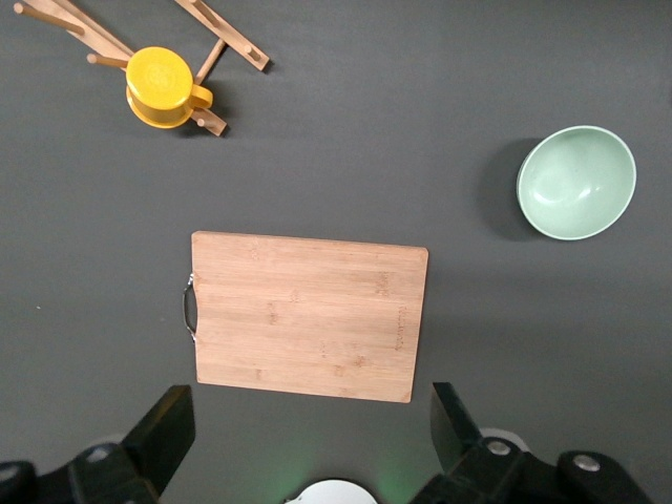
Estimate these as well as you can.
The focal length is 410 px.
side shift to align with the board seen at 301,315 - Left 4.4 centimeters.
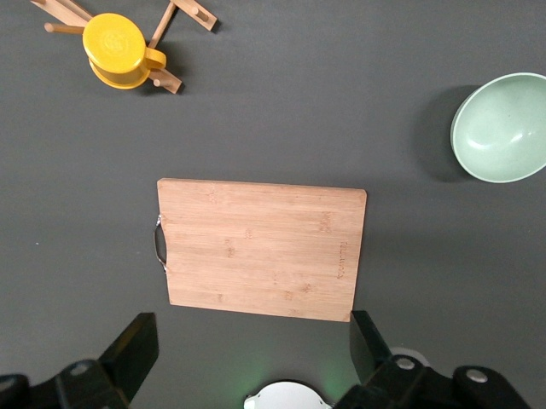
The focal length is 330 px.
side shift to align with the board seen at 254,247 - Left 2.5 centimeters.
